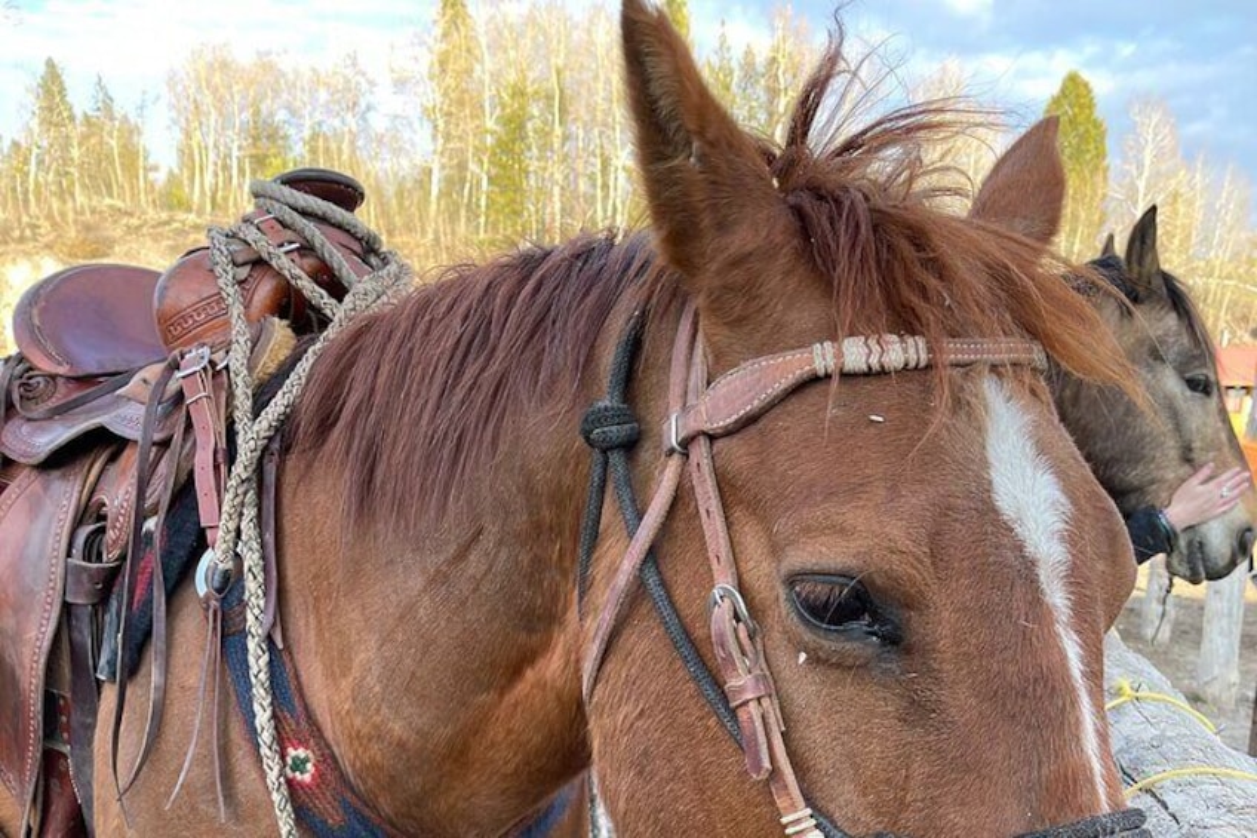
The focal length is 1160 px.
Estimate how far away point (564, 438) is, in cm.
130.6
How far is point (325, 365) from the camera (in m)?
1.559
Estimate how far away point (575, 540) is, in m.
1.299
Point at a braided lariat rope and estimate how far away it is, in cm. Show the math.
Pixel: (276, 413)
Edges: (280, 831), (303, 195)
Size in the image = sqrt((303 - 280)^2 + (831 - 195)^2) = 636 px
True size: about 85.0 cm
Depth = focal length * true size / size in the image = 1160 * 85.0 / 636 = 155.0 cm
